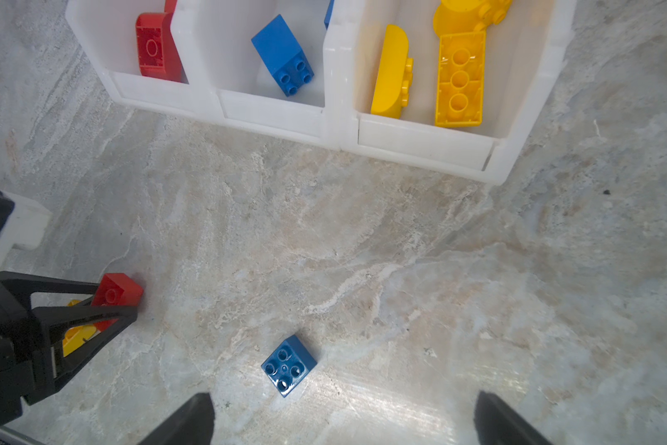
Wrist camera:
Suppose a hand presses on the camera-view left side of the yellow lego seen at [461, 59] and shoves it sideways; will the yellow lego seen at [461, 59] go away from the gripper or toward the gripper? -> Away from the gripper
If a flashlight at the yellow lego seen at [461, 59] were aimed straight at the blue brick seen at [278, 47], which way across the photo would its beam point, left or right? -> Left
